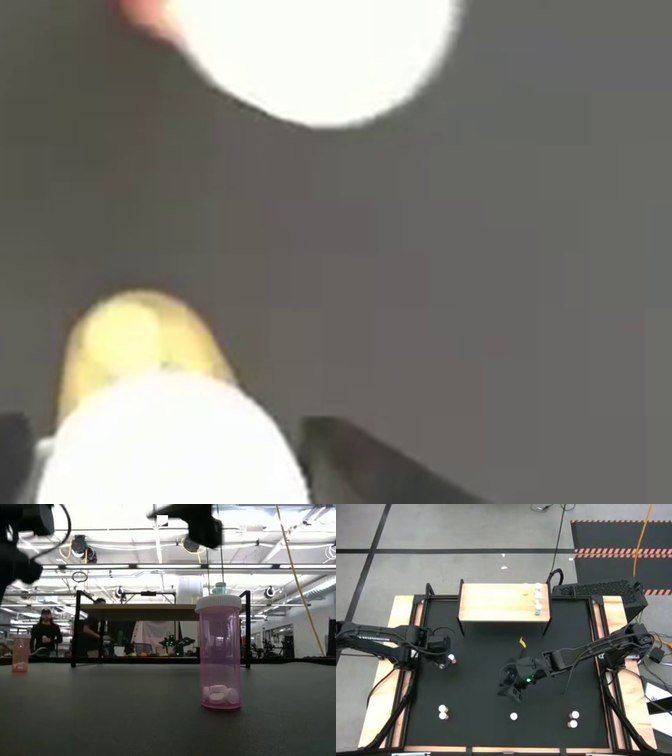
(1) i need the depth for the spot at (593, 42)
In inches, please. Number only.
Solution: 8.0
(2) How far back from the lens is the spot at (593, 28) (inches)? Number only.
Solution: 8.0
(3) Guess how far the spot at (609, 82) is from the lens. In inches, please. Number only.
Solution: 8.2
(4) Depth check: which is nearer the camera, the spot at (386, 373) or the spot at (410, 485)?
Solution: spot at (410, 485)
